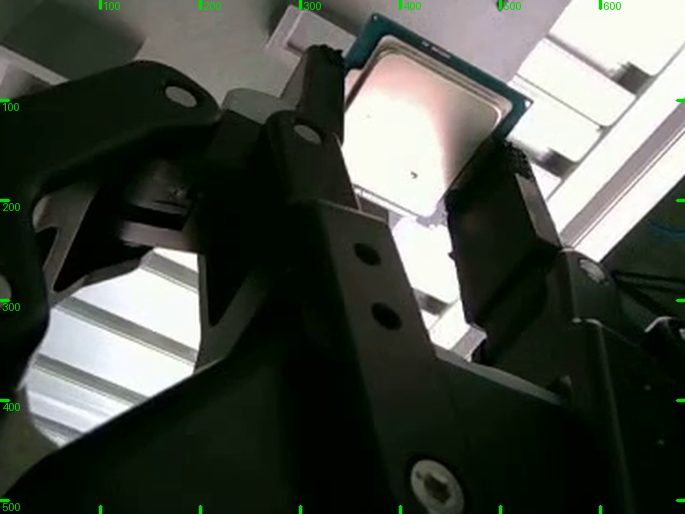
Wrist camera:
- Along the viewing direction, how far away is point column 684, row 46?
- 9.1 inches
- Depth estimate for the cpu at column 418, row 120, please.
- 5.8 inches
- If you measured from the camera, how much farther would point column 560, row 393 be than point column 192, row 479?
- 1.2 inches
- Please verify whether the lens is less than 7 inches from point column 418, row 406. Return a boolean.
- True
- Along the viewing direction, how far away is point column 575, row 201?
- 10.7 inches
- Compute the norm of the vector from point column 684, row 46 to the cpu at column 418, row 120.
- 5.4 inches
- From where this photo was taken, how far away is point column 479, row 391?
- 3.4 inches
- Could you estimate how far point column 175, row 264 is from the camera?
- 11.7 inches
